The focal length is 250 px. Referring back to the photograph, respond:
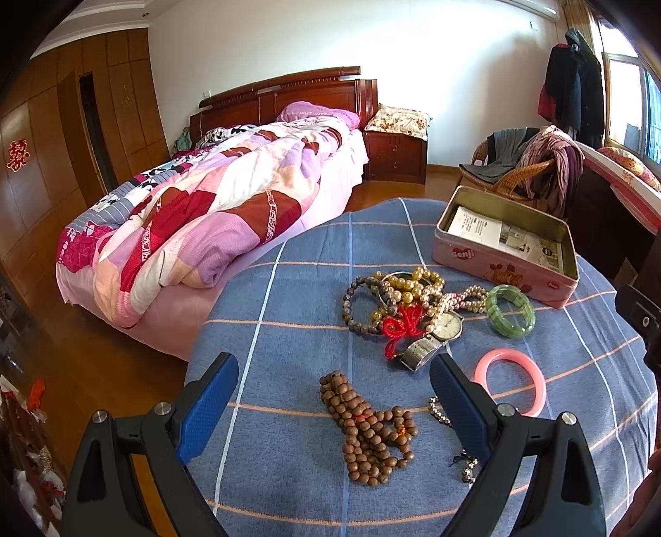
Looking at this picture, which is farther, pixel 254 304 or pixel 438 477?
pixel 254 304

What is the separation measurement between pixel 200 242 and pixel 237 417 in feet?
1.451

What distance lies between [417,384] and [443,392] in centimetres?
11.2

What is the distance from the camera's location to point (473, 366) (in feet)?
0.642

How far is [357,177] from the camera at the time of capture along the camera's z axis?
64.42 inches

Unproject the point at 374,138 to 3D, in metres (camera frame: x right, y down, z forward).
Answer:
(0.339, -1.203, 1.815)

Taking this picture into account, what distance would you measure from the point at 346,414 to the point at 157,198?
939mm

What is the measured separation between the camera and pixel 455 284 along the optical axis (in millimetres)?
274

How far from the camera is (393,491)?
12.8 cm

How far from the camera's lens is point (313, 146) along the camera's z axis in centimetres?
100.3

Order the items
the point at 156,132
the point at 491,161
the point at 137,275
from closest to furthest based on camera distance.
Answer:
the point at 137,275, the point at 491,161, the point at 156,132

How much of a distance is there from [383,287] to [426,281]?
0.063 metres

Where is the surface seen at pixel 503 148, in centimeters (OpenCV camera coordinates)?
(98.7, -79.2, 107.4)

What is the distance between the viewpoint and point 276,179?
74.7 cm

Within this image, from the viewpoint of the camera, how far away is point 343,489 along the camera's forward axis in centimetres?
13.2

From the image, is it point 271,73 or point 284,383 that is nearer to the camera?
point 284,383

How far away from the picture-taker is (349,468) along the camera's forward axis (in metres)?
0.137
